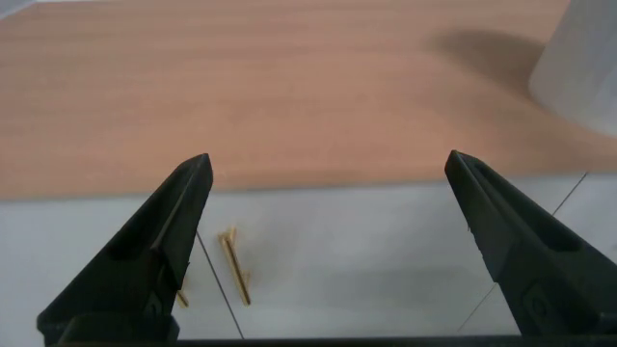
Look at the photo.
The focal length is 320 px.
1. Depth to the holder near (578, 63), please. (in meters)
0.300
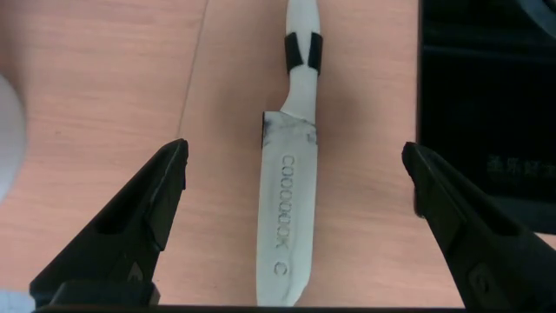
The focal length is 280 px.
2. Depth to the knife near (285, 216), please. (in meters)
0.191
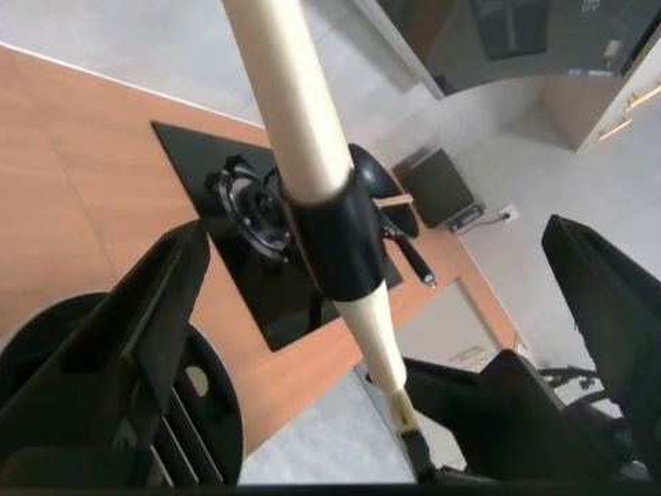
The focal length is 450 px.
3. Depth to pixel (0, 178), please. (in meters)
0.435
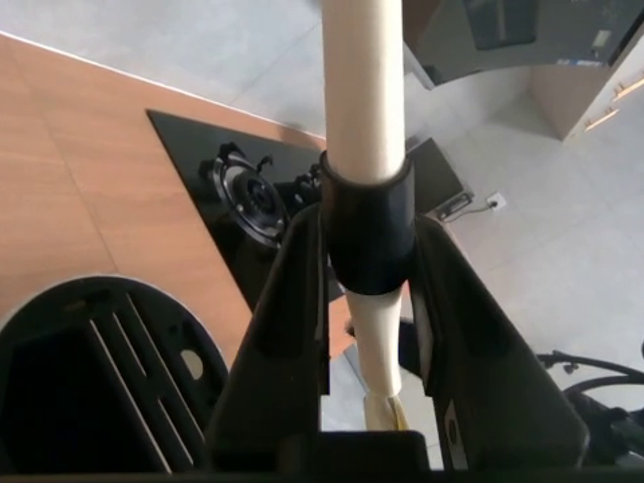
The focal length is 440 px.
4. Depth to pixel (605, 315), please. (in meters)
1.798
